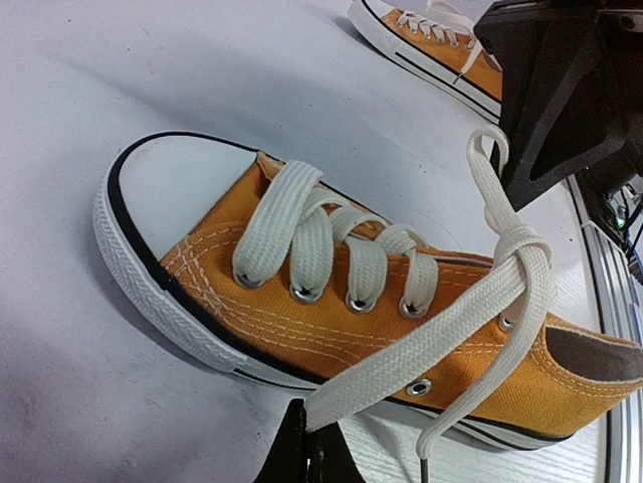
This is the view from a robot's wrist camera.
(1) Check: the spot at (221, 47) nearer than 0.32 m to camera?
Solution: yep
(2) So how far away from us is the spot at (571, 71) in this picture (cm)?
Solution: 9.0 cm
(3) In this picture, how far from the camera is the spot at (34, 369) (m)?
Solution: 0.088 m
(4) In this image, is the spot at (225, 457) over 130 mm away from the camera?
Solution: nope
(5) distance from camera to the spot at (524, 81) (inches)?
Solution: 4.2 in
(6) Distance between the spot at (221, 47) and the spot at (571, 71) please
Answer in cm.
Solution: 24.5 cm
